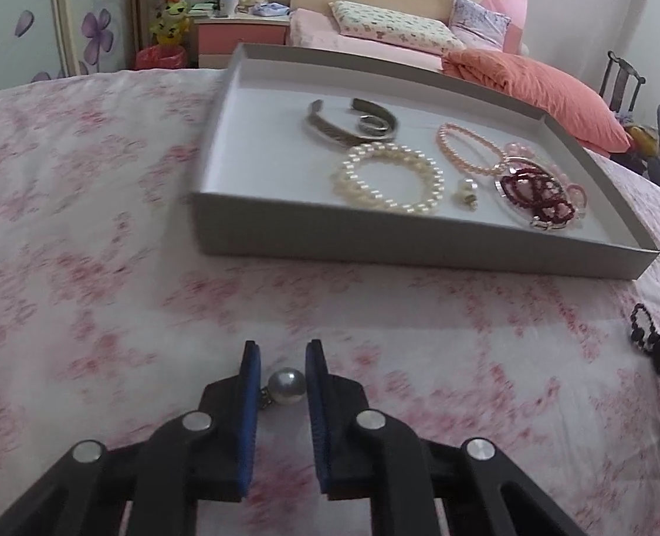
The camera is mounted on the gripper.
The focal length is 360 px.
[request] Looking at this photo, what's the depth of the surface at <179, 40>?
[reply] about 150.8 centimetres
[request] Looking at this photo, what's the depth of the surface at <277, 527>?
[reply] about 9.2 centimetres
[request] Looking at this photo, what's the depth of the surface at <395, 121>?
[reply] about 25.0 centimetres
[request] Looking at this photo, what's the depth of the surface at <341, 402>?
[reply] about 8.2 centimetres
